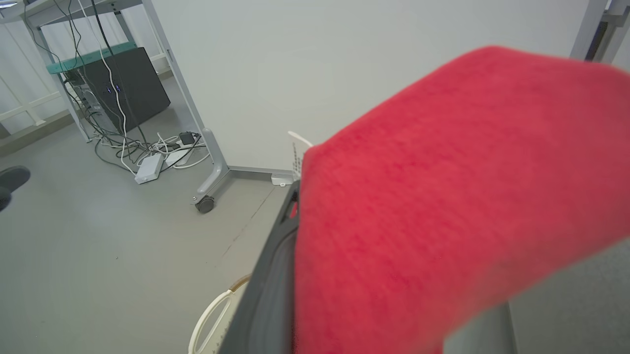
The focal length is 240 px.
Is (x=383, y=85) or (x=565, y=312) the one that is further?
(x=383, y=85)

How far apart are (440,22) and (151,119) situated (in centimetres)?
207.3

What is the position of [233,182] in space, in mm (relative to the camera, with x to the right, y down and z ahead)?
(-333, 28, 1005)

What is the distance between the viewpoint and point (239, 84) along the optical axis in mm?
716

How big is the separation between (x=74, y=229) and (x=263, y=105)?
0.909 metres

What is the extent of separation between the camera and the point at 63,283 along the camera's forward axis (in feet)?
2.314

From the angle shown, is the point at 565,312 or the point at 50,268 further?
the point at 50,268

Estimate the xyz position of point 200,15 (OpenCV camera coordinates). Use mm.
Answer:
(-296, -421, 622)

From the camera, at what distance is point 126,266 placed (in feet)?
2.405

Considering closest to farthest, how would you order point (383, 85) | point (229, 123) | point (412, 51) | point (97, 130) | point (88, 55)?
point (412, 51) → point (383, 85) → point (229, 123) → point (88, 55) → point (97, 130)

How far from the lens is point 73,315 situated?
2.021 ft

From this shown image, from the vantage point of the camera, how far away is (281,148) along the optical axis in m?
0.821

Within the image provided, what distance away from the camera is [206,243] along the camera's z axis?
0.764 meters

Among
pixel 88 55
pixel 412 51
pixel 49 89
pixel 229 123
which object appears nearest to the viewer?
pixel 412 51

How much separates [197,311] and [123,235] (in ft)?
1.580

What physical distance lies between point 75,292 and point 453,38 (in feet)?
3.932

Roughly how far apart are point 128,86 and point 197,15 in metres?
1.411

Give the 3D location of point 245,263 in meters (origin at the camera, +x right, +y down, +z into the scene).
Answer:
(-0.191, 0.250, 0.683)

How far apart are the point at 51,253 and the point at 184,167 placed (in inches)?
22.47

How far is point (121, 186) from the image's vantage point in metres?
1.107

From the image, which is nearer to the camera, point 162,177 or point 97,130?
point 162,177

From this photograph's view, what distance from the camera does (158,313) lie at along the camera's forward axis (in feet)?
1.961

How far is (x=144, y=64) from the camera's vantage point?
5.775ft
